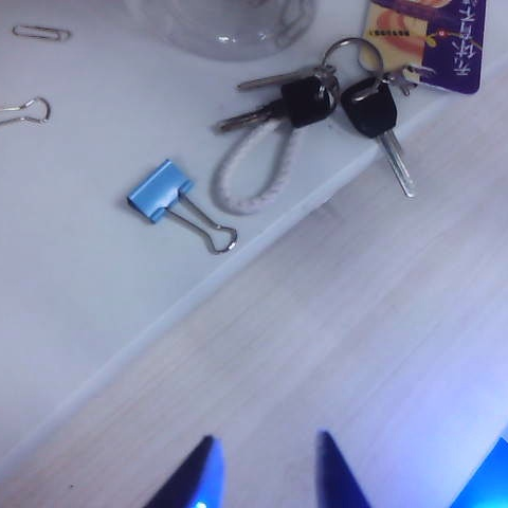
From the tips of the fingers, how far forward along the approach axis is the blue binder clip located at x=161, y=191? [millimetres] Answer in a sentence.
In the gripper's forward direction, the gap from the tips to the blue binder clip located at x=161, y=191 measures 132 millimetres.
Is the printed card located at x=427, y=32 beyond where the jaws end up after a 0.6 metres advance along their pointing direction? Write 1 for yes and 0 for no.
0
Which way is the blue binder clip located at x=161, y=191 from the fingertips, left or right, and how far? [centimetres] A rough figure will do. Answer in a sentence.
Laterally, the blue binder clip located at x=161, y=191 lies away from the gripper tips by 6 centimetres left.
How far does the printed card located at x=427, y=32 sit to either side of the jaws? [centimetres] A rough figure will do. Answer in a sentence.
Taken left-right from the claw, the printed card located at x=427, y=32 is located 7 centimetres right.
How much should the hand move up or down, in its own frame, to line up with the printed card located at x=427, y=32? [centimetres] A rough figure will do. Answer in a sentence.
For the arm to point straight at the printed card located at x=427, y=32, its up/down shift in the end effector's frame is 6 centimetres up.
